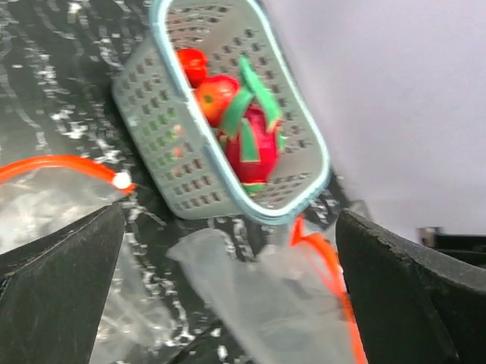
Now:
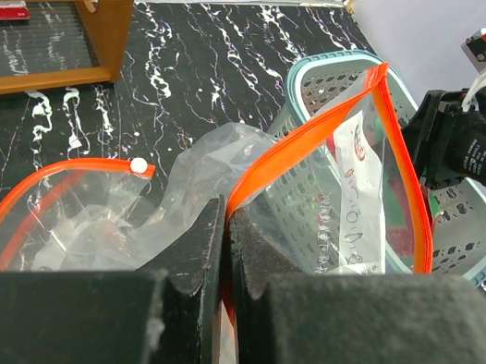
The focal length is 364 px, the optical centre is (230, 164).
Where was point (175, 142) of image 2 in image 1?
[24, 59]
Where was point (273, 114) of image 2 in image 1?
[139, 35]
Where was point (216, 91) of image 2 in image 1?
[75, 2]
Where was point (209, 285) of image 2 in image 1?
on the gripper
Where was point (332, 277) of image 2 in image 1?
on the gripper
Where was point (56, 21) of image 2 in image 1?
out of view
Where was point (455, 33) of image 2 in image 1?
out of view
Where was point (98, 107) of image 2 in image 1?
out of view
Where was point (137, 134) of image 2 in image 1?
out of view
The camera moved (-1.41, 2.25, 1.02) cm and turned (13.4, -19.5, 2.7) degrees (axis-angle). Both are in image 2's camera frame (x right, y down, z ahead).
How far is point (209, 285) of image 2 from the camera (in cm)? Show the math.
In image 1: it moves with the camera, so can't triangulate
Depth ≈ 7.1 cm
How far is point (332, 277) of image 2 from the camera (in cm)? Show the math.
In image 1: it moves with the camera, so can't triangulate
Depth ≈ 3.4 cm
